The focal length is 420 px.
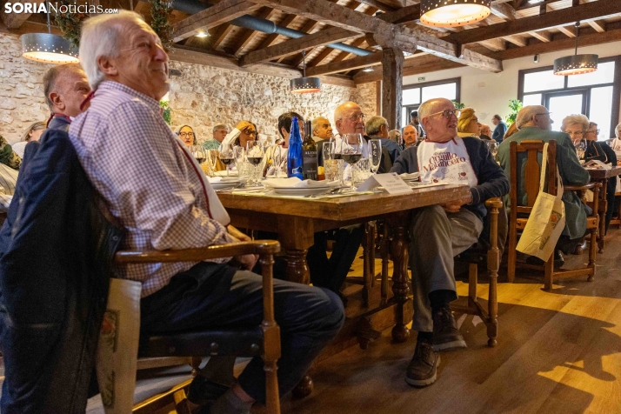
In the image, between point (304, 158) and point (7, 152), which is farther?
point (7, 152)

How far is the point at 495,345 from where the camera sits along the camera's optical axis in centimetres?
195

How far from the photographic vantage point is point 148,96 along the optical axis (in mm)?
1116

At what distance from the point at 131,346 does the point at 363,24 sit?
5807 millimetres

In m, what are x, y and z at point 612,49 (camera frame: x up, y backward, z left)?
(3.06, -8.23, -5.86)

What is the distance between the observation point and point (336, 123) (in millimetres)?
2854

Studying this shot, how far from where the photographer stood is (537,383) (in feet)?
5.33

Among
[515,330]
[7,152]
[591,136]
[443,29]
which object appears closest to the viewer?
[515,330]

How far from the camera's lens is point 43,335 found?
2.83 feet

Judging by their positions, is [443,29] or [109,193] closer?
[109,193]

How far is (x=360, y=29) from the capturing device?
5934 millimetres

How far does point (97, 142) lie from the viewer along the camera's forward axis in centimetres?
96

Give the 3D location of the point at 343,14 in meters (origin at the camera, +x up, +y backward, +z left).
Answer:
(2.60, -5.73, -0.44)

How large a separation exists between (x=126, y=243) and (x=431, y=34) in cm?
813

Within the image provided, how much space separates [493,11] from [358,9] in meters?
2.49

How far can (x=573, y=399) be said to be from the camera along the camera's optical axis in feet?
4.96

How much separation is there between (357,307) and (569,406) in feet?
4.05

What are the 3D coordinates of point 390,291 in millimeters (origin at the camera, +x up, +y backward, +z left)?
(-547, -2736, -513)

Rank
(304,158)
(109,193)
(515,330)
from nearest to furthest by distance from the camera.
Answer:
(109,193), (304,158), (515,330)

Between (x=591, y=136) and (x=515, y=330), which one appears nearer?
(x=515, y=330)

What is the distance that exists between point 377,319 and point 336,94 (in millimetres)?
9501

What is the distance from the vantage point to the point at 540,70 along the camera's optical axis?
9.09 m

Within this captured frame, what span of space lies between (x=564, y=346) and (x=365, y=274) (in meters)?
1.08
